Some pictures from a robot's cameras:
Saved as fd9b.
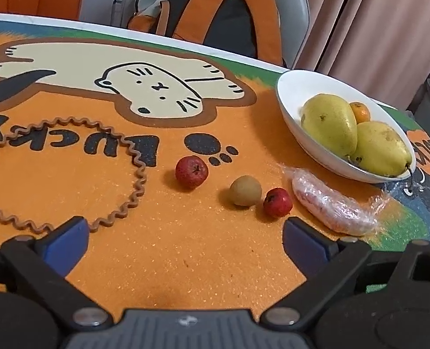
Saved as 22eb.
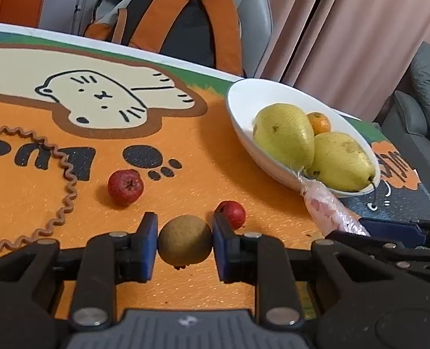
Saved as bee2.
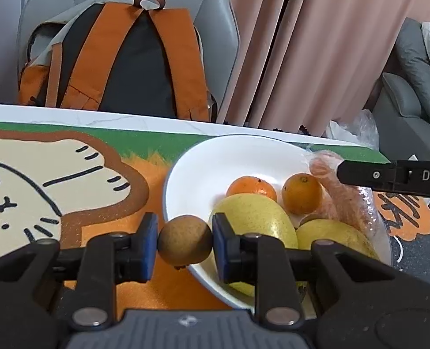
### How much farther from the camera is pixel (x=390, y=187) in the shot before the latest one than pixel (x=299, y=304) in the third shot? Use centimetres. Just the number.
36.4

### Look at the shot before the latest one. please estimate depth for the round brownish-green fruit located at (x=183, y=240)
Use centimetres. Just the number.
13.1

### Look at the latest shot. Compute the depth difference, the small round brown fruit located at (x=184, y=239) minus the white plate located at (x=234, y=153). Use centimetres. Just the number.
-18.5

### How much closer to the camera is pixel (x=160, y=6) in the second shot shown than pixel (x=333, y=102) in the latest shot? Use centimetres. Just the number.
120.9

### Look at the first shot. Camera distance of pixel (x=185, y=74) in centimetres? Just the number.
40.7

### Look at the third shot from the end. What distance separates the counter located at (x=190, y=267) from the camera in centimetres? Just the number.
22.5

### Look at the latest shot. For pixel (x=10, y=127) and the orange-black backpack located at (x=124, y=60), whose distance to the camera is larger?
orange-black backpack located at (x=124, y=60)

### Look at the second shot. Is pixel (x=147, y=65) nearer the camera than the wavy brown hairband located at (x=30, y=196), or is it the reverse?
wavy brown hairband located at (x=30, y=196)

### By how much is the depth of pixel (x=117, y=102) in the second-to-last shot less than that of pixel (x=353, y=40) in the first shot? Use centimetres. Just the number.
119.4

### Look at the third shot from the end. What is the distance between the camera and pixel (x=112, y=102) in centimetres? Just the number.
32.4

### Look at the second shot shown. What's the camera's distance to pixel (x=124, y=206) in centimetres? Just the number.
24.4

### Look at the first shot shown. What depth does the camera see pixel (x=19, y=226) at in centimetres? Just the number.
19.5

